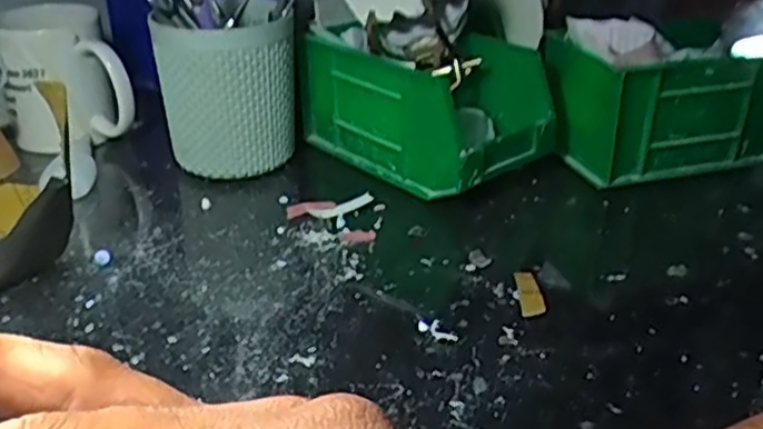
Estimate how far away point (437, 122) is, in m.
0.517
